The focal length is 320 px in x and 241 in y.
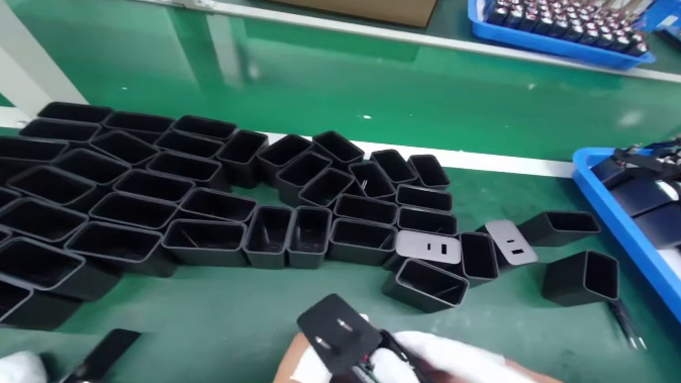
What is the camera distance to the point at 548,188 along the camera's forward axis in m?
0.40

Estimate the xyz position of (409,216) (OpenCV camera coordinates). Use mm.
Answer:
(69, 33, 307)

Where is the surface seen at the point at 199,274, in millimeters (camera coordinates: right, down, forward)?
(-122, 97, 279)

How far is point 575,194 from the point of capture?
15.63 inches

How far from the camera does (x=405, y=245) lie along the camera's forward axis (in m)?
0.26

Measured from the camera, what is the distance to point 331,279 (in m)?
0.29

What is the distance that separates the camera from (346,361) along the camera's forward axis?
0.13 m

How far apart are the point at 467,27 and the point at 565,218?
717 millimetres

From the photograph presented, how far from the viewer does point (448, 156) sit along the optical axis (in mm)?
440

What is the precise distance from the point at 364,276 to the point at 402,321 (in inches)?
2.41

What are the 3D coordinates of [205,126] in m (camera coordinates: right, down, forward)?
(-0.133, -0.084, 0.331)

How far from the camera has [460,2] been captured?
881 mm

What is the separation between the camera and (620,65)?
2.276 feet

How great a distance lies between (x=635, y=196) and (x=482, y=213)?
198 millimetres

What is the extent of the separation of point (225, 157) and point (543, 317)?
1.188 ft

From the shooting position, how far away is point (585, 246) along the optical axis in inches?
13.61
